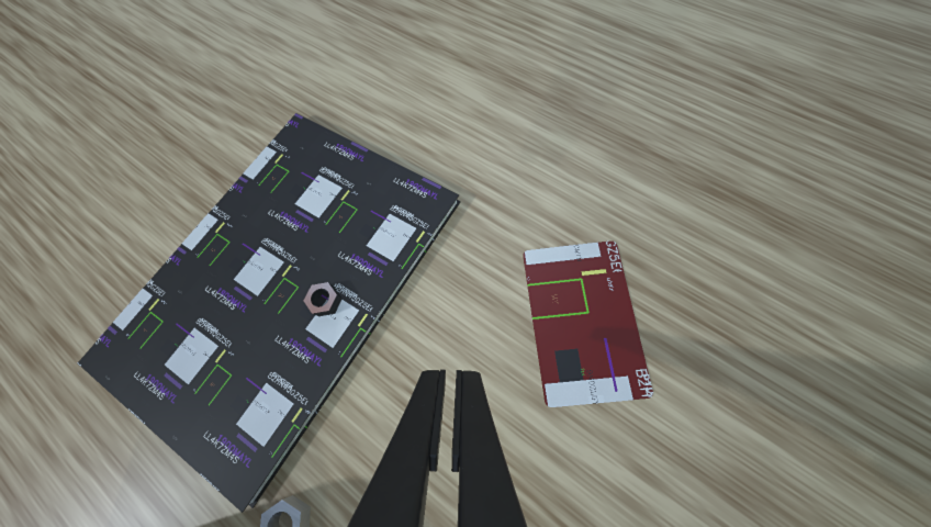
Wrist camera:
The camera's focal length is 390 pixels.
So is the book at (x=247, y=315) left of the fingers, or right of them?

To bring the tool in line with the book at (x=247, y=315), nudge it left.

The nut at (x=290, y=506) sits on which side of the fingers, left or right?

To reach the nut at (x=290, y=506), the hand has to go left.

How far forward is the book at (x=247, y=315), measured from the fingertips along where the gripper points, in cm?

For the fingertips to be even with the book at (x=247, y=315), the arm must advance 7.6 cm.

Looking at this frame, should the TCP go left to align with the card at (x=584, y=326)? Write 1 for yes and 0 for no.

0

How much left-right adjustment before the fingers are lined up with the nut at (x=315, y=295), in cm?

Relative to the jaws, the side-to-side position of the nut at (x=315, y=295) is 7.8 cm to the left.

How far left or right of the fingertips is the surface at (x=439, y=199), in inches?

The left/right displacement of the surface at (x=439, y=199) relative to the tool tip is 0.4 in to the left.

